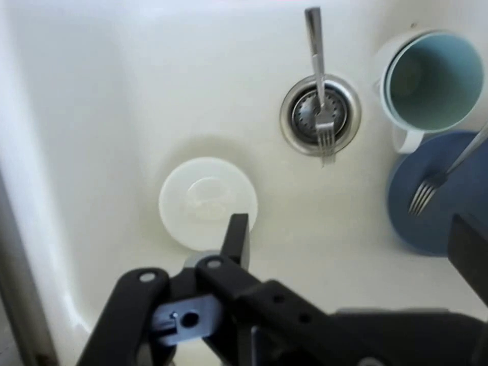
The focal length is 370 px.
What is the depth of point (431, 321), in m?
0.094
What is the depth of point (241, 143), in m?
0.532
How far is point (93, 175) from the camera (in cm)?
49.6
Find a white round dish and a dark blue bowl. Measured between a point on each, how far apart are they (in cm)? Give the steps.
White round dish: pixel (208, 203), depth ~ 53.7 cm
Dark blue bowl: pixel (452, 195), depth ~ 54.9 cm
Offset in the image plane ~ 35.7 cm
Depth offset = 54.9 - 53.7 = 1.2 cm
Distance = sqrt(offset in the image plane**2 + depth offset**2) = sqrt(35.7**2 + 1.2**2) = 35.7 cm
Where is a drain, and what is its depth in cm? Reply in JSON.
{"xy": [303, 117], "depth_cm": 52.9}
